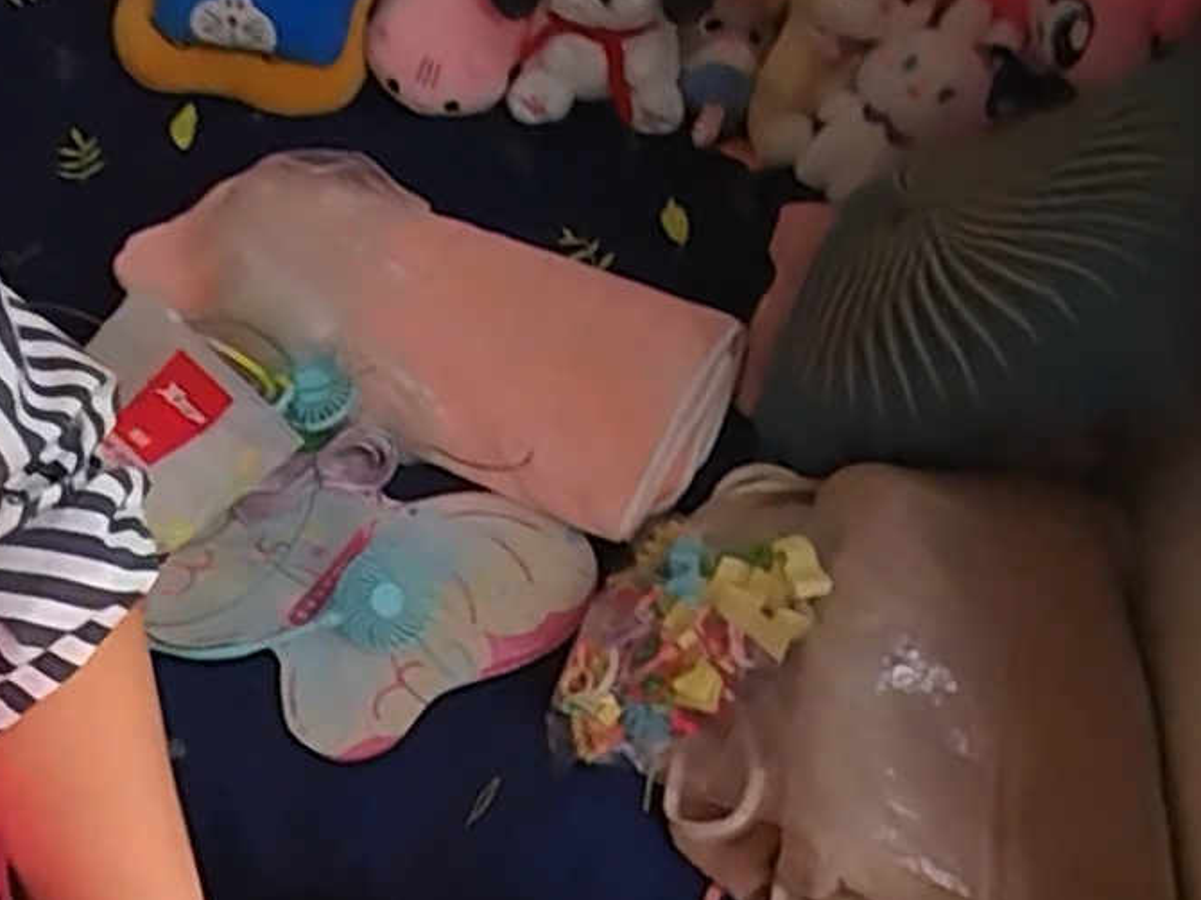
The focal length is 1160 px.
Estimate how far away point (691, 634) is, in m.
0.826
